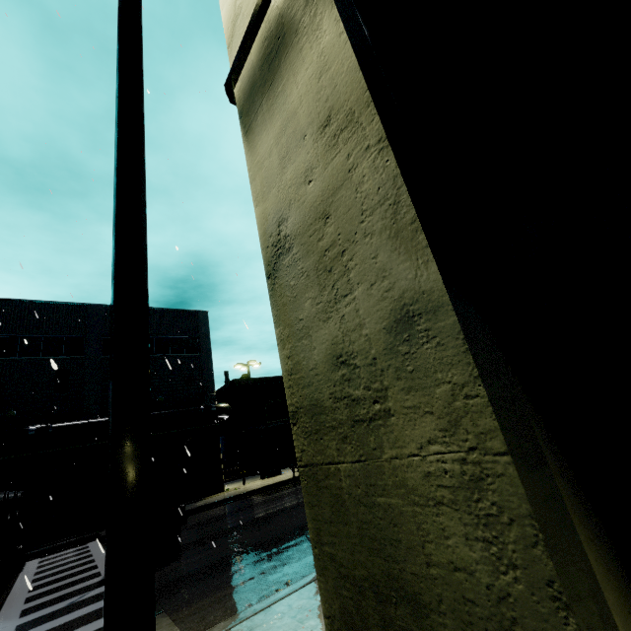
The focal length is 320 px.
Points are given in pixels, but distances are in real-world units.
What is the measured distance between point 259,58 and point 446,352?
2.07 meters

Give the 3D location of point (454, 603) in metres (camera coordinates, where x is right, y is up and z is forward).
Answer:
(0.35, -0.73, 0.80)

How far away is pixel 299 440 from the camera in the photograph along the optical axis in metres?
1.37

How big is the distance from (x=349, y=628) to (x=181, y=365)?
2734cm

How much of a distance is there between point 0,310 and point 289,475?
2303cm

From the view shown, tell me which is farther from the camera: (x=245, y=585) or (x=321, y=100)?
(x=245, y=585)

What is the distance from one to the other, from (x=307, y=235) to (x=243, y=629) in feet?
20.9

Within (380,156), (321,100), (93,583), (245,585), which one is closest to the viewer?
(380,156)

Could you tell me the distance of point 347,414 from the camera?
3.75 ft

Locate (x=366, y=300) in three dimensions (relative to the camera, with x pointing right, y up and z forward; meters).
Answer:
(0.18, 0.05, 1.10)

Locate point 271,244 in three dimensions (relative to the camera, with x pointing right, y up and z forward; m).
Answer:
(-0.23, 0.38, 1.66)

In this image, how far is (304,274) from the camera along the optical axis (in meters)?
1.41

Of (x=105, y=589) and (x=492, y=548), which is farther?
(x=105, y=589)

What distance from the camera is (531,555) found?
675 millimetres

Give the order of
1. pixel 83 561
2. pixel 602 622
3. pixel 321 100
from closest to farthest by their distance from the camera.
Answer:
pixel 602 622, pixel 321 100, pixel 83 561

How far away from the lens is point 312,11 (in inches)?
57.9

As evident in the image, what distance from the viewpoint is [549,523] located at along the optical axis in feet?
2.19

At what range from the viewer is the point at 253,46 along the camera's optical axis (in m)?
1.98

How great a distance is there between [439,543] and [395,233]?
892 mm

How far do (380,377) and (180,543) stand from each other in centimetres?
1511

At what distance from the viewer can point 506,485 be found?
2.37 feet

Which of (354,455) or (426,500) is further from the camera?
(354,455)

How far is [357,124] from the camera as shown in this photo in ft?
3.88
